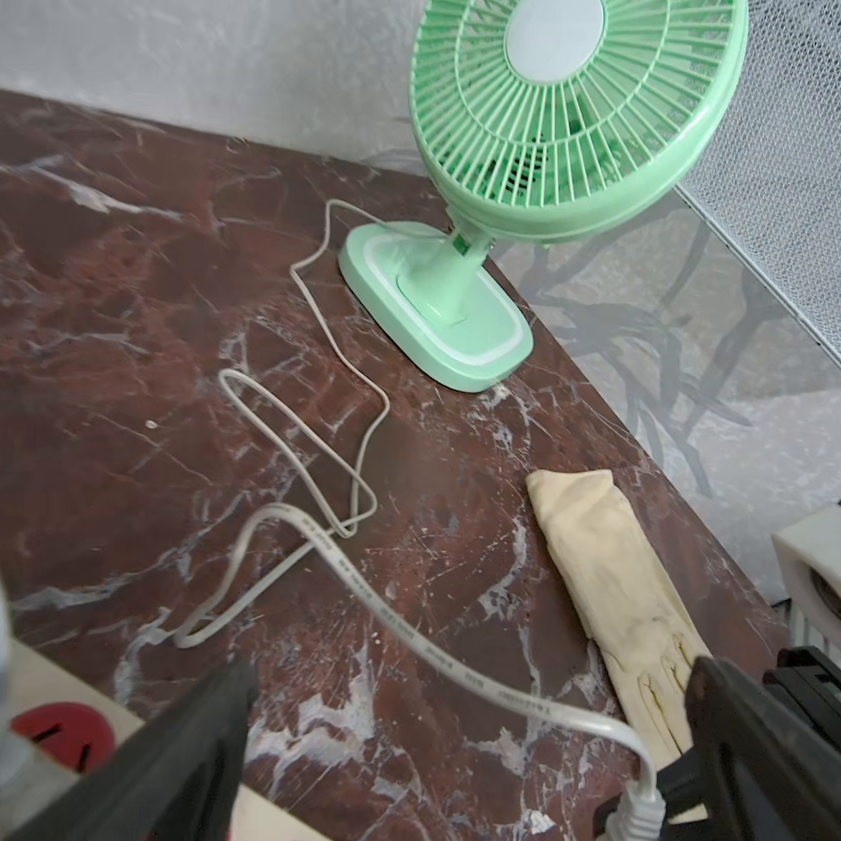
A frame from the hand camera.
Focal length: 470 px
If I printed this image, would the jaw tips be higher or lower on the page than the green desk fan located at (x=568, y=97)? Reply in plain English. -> The jaw tips are lower in the image.
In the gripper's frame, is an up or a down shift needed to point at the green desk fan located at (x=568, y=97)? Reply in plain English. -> In the end effector's frame, the vertical direction toward the green desk fan located at (x=568, y=97) is up.
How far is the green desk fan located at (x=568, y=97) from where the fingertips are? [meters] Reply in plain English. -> Measured at the fingertips, my distance to the green desk fan located at (x=568, y=97) is 0.314 m.
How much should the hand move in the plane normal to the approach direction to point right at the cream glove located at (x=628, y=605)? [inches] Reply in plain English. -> To center the cream glove located at (x=628, y=605) on the tool axis, the gripper moves 5.0 in right and 8.1 in down.
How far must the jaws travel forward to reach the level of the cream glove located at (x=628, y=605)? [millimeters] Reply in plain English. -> Along where the gripper points, the separation between its tips and the cream glove located at (x=628, y=605) is 210 mm.
